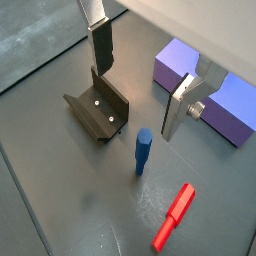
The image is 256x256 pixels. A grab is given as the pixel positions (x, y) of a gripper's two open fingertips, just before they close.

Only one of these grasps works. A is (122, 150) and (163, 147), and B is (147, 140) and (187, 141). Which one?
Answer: A

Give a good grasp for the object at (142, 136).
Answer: [[129, 145], [156, 152]]

